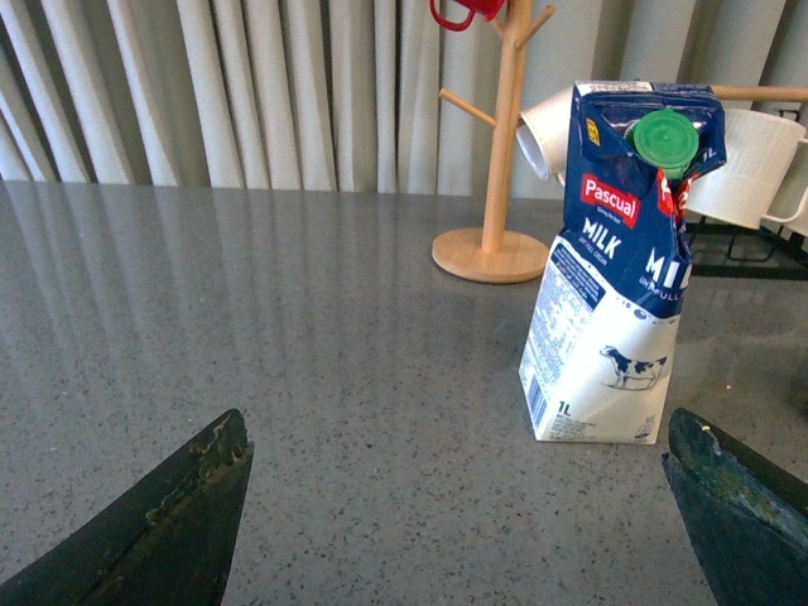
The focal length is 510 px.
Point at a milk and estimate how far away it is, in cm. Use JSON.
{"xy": [617, 265], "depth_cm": 25.2}
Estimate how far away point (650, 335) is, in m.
0.24
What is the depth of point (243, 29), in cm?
63.1
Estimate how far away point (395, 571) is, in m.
0.23
